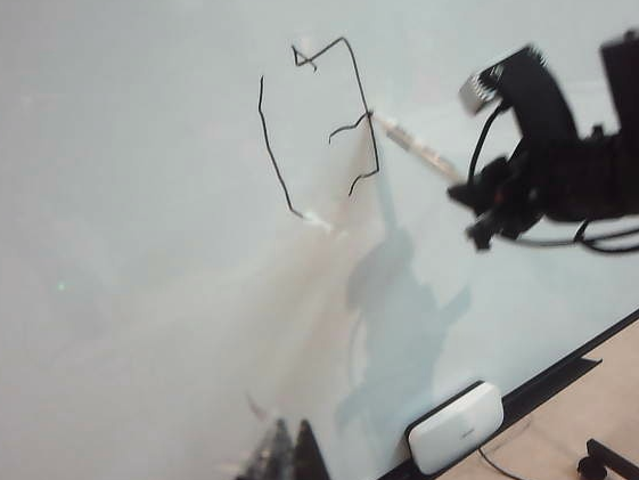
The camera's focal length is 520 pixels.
> Distance of the spot at column 481, row 417 from the lens?
0.613 m
> Which is closer: the spot at column 287, row 213, the spot at column 147, row 53?
the spot at column 147, row 53
> I'd like the distance from the camera to the spot at column 402, row 37.
0.488 m
> If I'm looking through this camera, how far away is the spot at column 213, row 245?
0.457 m
> Does the camera see the spot at column 406, row 283 from a shorter distance than the spot at column 125, row 292?
no
> how far the spot at column 287, row 213 from the spot at column 147, row 53
0.175 m
